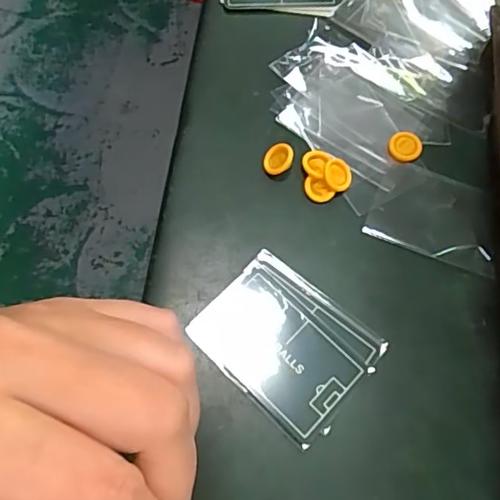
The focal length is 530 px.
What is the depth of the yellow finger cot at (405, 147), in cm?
34.1
